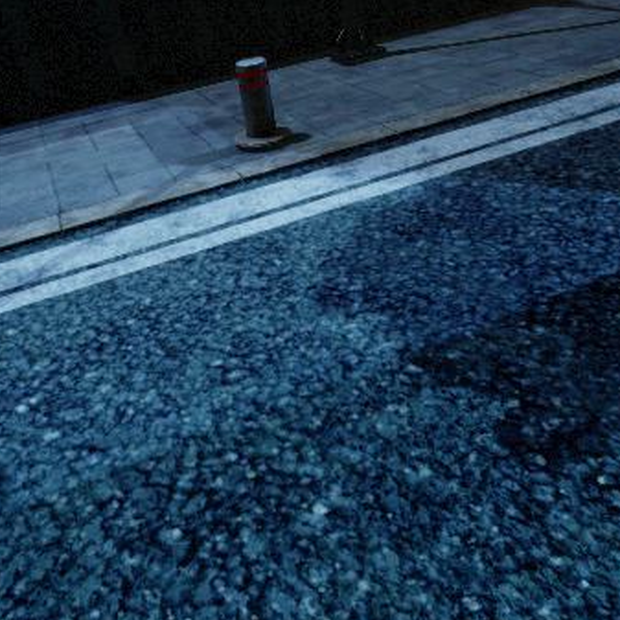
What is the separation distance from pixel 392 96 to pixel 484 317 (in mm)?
3455

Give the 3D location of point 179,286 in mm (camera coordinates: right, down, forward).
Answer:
(-679, -118, 3021)

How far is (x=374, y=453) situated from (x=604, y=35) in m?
6.01

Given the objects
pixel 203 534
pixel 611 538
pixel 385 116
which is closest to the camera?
pixel 611 538

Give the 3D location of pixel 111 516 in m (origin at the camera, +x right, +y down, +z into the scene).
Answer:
(-0.64, 0.67, 1.85)

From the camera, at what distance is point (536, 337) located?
2344 mm

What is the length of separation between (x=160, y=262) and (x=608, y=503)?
245cm

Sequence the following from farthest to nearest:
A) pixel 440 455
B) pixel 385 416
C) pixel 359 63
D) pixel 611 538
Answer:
pixel 359 63 → pixel 385 416 → pixel 440 455 → pixel 611 538

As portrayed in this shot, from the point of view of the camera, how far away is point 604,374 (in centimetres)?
213

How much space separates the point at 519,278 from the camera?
2705mm

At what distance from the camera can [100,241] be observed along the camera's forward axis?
361 cm

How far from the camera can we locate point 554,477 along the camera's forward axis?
1.79 meters

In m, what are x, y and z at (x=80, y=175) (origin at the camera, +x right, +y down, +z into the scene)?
(-1.83, -1.05, 4.66)

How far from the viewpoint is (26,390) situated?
8.01 ft

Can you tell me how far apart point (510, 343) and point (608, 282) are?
0.62m

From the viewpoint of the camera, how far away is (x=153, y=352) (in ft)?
8.42

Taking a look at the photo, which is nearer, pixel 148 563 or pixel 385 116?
pixel 148 563

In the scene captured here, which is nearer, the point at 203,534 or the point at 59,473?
the point at 203,534

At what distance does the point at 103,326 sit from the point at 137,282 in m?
0.40

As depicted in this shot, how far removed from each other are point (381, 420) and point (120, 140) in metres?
4.25

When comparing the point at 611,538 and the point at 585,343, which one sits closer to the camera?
the point at 611,538

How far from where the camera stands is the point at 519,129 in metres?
4.27

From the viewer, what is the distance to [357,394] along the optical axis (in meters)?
2.19
